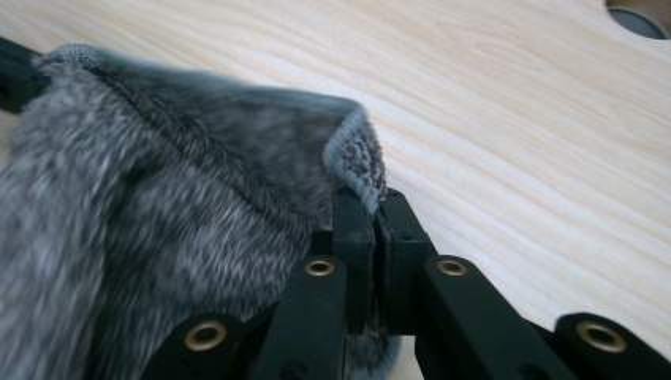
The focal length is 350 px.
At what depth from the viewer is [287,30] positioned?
7.79 inches

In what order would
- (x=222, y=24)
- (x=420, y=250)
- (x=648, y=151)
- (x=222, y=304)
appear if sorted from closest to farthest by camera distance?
(x=420, y=250) < (x=222, y=304) < (x=648, y=151) < (x=222, y=24)

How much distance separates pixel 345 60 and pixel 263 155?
75mm

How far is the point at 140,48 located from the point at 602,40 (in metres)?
0.263

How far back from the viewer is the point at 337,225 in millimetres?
87

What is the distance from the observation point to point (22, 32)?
19.5cm

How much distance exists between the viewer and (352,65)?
0.613 feet

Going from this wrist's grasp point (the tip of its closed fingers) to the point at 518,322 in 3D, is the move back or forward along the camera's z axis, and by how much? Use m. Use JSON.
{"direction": "back", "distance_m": 0.056}

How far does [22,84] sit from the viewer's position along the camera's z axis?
0.122 meters

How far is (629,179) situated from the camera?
159mm

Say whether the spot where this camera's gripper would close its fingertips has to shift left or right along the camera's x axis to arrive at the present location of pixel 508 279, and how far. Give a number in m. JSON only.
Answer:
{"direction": "right", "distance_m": 0.062}

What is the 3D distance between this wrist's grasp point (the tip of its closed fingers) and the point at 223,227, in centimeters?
6.2

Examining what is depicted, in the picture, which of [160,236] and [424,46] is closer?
[160,236]

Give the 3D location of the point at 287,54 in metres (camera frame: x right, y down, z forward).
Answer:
(-0.026, -0.075, 0.190)

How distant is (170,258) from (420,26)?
0.180 meters

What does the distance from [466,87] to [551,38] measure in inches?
2.66

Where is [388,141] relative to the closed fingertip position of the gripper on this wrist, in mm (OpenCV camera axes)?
(17, -30, 54)

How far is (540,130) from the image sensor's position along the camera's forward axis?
17.0 centimetres

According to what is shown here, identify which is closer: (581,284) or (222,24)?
(581,284)

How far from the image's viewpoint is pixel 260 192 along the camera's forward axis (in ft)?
0.513

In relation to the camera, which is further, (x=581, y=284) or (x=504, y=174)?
(x=504, y=174)

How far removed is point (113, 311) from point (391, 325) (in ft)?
0.302

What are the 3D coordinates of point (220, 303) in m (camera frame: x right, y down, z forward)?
(-0.040, 0.040, 0.120)

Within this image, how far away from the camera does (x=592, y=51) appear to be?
0.193 metres

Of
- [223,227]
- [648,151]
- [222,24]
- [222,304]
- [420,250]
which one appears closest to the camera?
[420,250]

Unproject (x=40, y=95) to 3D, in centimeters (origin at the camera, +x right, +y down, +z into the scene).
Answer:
(-10.8, -3.4, 12.5)
